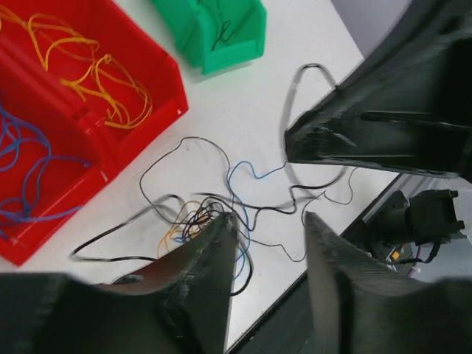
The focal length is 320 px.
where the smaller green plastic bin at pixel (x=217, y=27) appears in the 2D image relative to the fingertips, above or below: above
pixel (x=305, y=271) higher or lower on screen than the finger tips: lower
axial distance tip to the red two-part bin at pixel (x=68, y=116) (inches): 5.4
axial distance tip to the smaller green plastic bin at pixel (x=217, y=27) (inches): 16.7
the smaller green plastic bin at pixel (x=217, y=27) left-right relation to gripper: left
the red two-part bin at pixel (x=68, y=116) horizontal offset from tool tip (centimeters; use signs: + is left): 17.8
